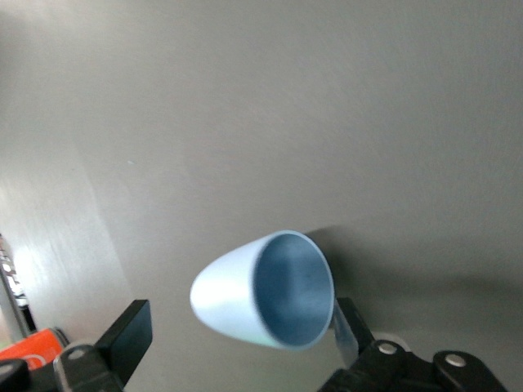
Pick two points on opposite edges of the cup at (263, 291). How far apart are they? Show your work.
Actual span ≈ 7.5 cm
Edges: (253, 342), (276, 231)
Span in the image = sqrt((276 - 253)^2 + (342 - 231)^2) = 113 px
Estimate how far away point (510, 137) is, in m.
0.156
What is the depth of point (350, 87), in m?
0.200
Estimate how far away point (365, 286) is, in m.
0.225
